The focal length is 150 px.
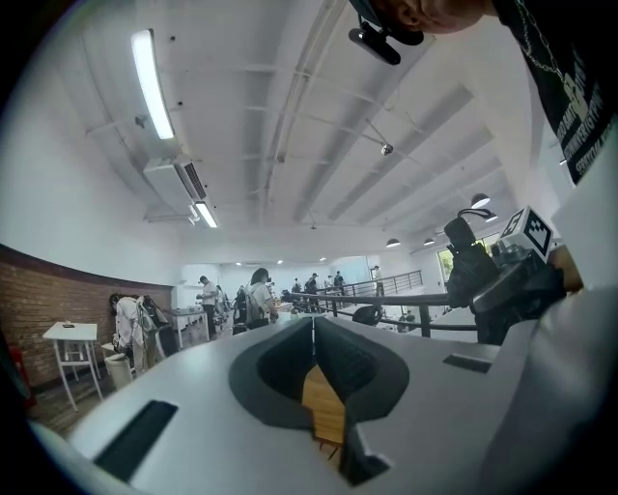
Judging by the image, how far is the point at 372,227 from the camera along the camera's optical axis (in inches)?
224.92

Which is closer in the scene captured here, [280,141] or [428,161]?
[280,141]

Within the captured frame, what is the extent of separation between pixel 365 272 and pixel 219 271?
529.2 centimetres

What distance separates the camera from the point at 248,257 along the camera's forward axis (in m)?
4.318

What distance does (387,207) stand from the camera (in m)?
4.409

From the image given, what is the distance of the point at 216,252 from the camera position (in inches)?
158.53

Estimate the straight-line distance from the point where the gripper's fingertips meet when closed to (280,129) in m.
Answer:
2.318

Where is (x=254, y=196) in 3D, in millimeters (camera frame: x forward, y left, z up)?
(3302, 1326, 1199)

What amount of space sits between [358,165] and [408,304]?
2.982 m

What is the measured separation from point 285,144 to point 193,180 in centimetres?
147.0

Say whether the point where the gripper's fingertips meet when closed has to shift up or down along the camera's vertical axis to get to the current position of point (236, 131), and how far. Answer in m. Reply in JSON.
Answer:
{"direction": "up", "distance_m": 1.708}

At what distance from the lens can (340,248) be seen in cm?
518.3

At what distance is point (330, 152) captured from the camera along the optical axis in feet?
8.029

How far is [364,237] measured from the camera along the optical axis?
18.146 feet

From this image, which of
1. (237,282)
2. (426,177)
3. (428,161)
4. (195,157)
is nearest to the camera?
(195,157)

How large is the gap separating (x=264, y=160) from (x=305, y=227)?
9.805 ft

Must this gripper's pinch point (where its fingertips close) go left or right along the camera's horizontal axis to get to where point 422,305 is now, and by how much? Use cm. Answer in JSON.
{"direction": "right", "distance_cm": 78.2}

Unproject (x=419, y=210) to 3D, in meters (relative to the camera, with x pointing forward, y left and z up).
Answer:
(4.509, -4.017, 1.317)

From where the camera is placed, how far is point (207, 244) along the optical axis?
395.9 centimetres

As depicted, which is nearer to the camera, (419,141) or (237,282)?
(419,141)

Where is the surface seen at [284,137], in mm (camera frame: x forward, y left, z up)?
(1906, 380, 1654)

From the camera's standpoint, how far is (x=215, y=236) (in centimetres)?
408.5

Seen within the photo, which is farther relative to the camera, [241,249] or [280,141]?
[241,249]

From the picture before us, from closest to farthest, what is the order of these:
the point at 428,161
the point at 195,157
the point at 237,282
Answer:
the point at 195,157
the point at 428,161
the point at 237,282

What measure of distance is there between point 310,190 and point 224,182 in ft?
6.644

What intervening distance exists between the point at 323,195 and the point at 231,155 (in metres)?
2.522

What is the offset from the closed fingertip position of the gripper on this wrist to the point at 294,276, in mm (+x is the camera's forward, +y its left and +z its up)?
(4811, 534, -999)
